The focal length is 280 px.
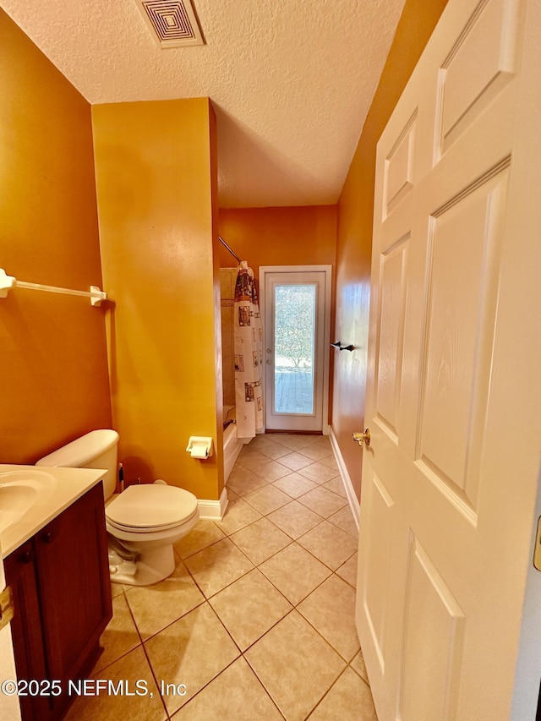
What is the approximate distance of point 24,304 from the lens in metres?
1.28

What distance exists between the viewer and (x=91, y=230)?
1.72 metres

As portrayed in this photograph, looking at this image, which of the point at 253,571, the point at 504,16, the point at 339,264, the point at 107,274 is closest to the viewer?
the point at 504,16

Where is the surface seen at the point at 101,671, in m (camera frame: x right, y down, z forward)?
(-0.66, 1.22, 1.08)

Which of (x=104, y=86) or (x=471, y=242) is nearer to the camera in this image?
(x=471, y=242)

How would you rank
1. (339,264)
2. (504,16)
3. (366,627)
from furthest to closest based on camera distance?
(339,264), (366,627), (504,16)

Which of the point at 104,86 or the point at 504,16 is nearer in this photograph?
the point at 504,16

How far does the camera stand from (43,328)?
4.50ft

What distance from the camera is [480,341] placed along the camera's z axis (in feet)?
1.61

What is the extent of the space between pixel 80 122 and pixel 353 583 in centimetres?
302

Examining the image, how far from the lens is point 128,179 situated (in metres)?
1.74

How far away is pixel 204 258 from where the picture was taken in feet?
5.70

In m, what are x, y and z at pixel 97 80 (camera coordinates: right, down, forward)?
(-0.96, -1.55, 1.53)

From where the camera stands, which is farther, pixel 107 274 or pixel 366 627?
pixel 107 274

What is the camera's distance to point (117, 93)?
1611 millimetres

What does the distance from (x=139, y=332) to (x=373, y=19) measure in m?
1.95

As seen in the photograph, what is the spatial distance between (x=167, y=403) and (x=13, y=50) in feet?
6.07

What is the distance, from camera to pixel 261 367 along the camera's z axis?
3.29 m

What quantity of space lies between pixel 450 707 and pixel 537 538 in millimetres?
483

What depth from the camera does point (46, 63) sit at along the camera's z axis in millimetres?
1394

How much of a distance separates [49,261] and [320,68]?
171 centimetres

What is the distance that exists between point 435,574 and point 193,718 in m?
1.06

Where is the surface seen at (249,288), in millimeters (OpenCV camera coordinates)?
(-205, -712, 2742)
